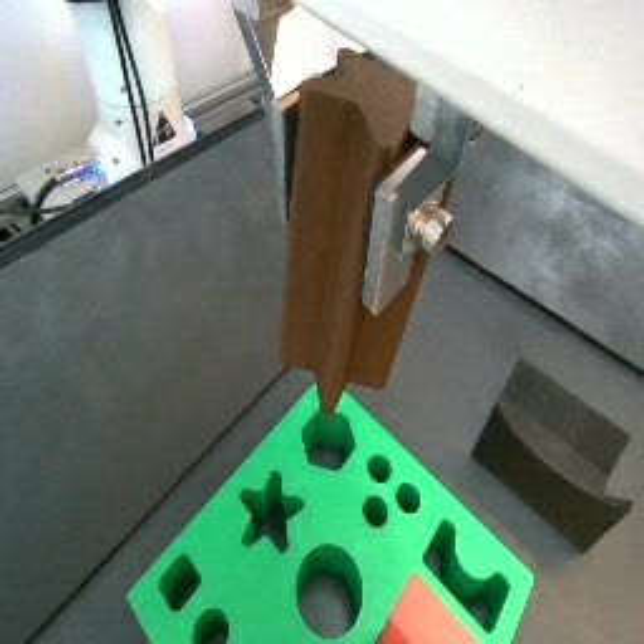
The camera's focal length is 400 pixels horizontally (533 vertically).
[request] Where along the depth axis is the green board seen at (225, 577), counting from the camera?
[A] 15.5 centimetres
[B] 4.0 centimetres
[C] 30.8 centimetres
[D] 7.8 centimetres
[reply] C
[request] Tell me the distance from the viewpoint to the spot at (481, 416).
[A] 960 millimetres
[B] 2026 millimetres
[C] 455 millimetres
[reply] C
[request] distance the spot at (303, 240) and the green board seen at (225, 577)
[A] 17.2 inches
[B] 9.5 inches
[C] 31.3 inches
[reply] B
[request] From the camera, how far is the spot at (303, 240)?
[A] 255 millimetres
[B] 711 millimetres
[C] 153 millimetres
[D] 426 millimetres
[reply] C
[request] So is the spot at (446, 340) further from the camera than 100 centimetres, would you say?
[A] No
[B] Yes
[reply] A
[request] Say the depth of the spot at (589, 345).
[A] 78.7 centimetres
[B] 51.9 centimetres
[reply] B
